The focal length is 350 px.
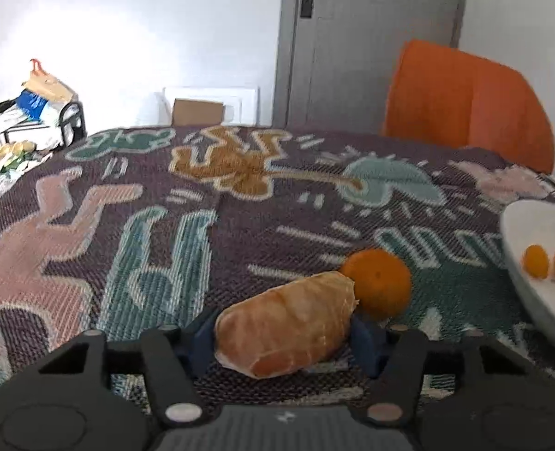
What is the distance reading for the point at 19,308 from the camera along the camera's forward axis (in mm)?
165

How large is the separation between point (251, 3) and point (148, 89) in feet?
2.112

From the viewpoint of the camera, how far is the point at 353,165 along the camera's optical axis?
1.138 ft

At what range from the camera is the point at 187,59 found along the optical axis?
1.445 metres

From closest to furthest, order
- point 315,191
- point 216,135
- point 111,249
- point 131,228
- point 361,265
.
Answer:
point 361,265 < point 111,249 < point 131,228 < point 315,191 < point 216,135

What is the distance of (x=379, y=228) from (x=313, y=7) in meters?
1.440

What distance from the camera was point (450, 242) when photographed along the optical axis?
25.6 centimetres

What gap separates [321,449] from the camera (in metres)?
0.049

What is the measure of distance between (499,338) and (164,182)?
294 mm

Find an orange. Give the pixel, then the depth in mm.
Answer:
(379, 282), 175 mm

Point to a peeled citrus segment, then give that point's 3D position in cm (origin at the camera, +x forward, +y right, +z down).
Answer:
[287, 331], at (12.7, 0.4, 4.1)

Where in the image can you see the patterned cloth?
(114, 246)

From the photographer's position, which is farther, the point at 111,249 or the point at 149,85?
the point at 149,85

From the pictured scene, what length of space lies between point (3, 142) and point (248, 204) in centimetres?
191.2

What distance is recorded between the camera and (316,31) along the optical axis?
4.532 feet

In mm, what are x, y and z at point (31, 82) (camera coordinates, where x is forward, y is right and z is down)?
(1285, -1241, -721)

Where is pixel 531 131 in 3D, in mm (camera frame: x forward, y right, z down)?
(631, 602, -228)

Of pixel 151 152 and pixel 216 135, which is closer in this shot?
pixel 151 152

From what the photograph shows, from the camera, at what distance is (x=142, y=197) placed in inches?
11.04

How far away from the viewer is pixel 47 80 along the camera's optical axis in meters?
1.331
